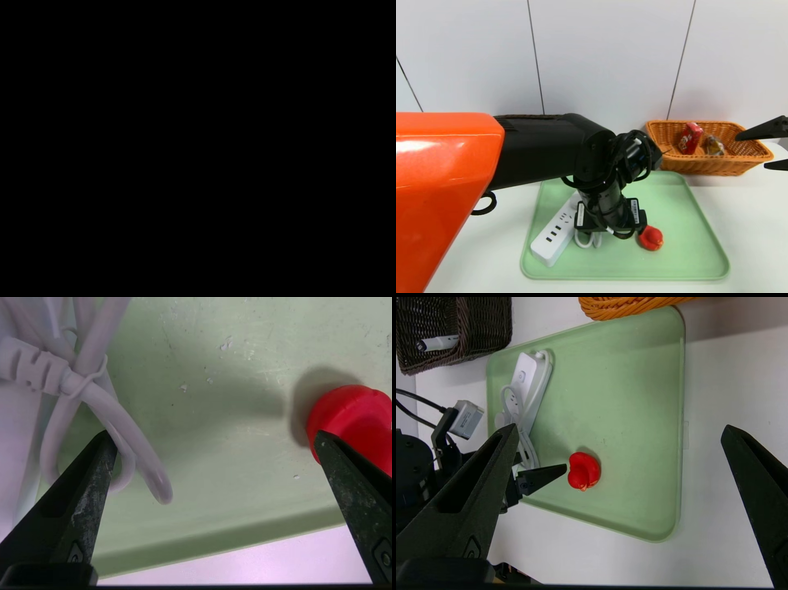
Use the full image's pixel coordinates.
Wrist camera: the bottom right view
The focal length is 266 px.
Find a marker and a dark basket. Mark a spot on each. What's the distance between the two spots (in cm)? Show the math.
Marker: pixel (437, 342), depth: about 36.1 cm
Dark basket: pixel (471, 334), depth: about 38.6 cm
Gap in the image plane: about 4.2 cm
Depth gap = 38.6 - 36.1 = 2.5 cm
Total distance = sqrt(gap in the image plane^2 + depth gap^2) = sqrt(4.2^2 + 2.5^2) = 4.9 cm
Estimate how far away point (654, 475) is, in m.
0.309
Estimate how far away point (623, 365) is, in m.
0.326
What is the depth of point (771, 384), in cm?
23.5
